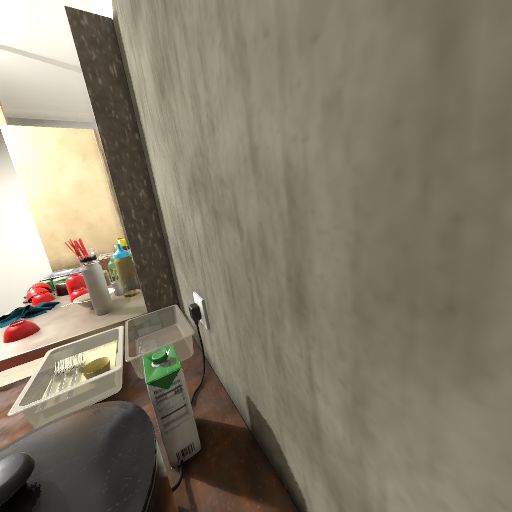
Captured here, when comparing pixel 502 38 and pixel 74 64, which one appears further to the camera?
pixel 74 64

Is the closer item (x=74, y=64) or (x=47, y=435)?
(x=47, y=435)

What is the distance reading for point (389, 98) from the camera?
0.106m

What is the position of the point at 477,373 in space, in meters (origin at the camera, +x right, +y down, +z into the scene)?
(0.106, 0.056, 0.101)

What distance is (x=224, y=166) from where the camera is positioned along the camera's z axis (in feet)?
0.903

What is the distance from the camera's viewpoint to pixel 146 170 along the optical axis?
0.836 metres

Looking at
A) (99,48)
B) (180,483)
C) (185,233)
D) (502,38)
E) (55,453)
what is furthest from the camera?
(99,48)

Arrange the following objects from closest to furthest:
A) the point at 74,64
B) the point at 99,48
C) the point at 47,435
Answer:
the point at 47,435, the point at 99,48, the point at 74,64

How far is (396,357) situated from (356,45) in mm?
181

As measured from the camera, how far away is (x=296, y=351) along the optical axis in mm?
231

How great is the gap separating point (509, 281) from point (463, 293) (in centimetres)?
1.6

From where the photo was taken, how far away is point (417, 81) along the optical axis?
9.5 centimetres

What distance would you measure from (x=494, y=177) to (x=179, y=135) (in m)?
0.447

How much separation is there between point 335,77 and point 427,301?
0.138 meters

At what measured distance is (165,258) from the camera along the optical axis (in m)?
0.910

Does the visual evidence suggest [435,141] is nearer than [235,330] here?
Yes

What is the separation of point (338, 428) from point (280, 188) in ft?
0.755

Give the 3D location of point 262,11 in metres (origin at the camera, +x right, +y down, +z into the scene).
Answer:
(0.005, -0.187, 0.162)

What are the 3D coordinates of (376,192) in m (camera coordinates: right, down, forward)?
(0.069, -0.036, 0.122)

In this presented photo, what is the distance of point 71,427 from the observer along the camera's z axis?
0.271 metres

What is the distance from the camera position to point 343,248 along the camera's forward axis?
0.149 meters

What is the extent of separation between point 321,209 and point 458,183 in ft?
0.252

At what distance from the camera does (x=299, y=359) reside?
0.230m
